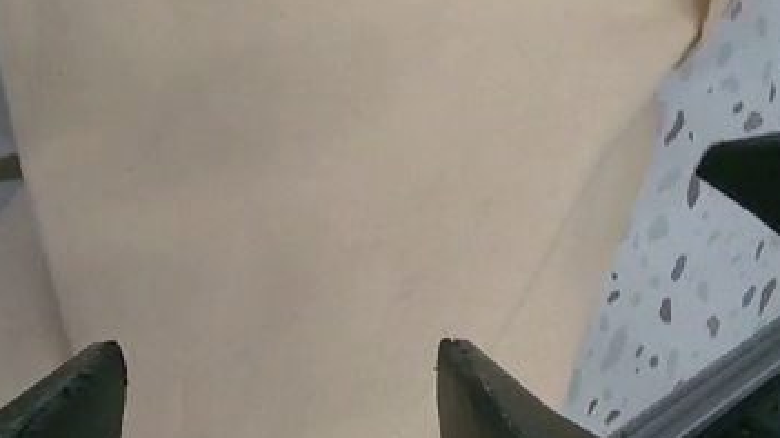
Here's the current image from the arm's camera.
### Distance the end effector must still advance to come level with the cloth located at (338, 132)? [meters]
0.09 meters

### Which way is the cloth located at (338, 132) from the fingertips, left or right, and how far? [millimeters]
Right 11 millimeters

